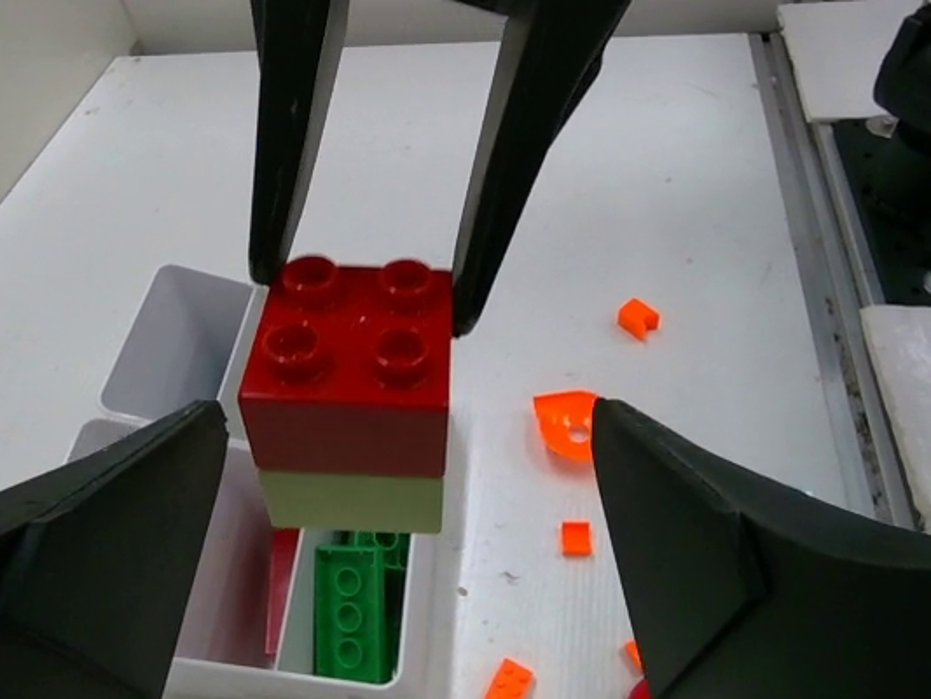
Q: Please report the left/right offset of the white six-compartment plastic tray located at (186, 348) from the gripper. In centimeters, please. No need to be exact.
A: 13 cm left
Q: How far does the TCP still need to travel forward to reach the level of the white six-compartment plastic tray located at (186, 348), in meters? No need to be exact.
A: 0.16 m
